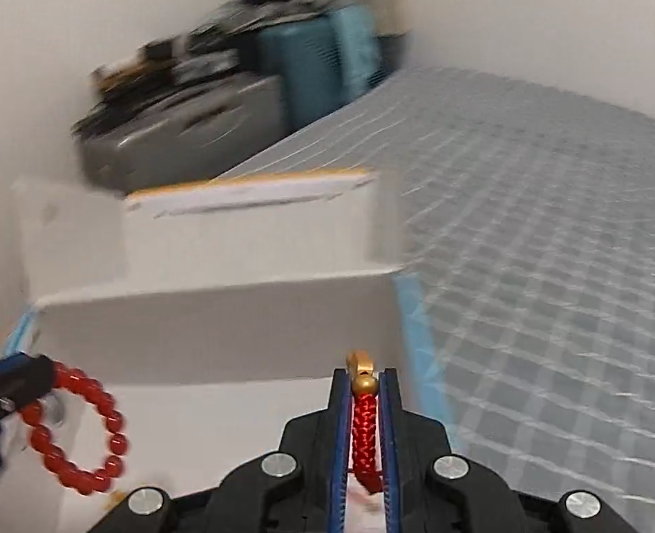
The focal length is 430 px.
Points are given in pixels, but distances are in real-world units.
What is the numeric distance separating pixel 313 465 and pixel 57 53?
993 mm

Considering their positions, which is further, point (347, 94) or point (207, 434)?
point (347, 94)

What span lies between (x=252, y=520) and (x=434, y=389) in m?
0.186

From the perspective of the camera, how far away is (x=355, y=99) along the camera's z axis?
1.081 m

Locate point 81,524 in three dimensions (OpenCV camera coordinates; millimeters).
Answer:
(-220, 217, 273)

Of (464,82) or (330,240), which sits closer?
(330,240)

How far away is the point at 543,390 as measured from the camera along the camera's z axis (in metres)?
0.342

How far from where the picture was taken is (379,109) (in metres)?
0.999

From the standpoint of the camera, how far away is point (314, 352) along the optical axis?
35.9 centimetres

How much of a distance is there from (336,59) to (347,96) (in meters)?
0.111

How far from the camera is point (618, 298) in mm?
435

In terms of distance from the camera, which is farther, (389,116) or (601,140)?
(389,116)

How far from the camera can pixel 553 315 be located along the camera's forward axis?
1.390 feet

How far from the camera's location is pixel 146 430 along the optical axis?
347 mm

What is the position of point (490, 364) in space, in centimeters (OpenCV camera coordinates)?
(15.4, 9.3, 37.6)

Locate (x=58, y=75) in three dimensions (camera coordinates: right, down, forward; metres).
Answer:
(-0.596, -0.415, 0.724)

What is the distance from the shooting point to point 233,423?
350mm

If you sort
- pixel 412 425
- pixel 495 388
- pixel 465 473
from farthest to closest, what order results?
pixel 495 388
pixel 412 425
pixel 465 473

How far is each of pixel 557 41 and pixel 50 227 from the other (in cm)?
118.5

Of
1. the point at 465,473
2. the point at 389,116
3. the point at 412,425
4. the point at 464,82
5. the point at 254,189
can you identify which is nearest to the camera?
the point at 465,473

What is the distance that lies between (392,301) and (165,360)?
0.692 feet

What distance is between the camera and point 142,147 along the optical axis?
27.91 inches

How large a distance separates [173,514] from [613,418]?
0.385 metres
